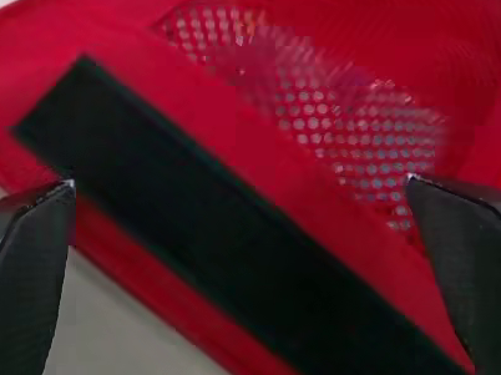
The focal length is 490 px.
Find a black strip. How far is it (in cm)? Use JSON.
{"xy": [208, 259], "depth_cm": 10.2}
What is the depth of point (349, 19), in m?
0.151
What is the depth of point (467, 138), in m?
0.137
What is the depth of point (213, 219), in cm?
10.3
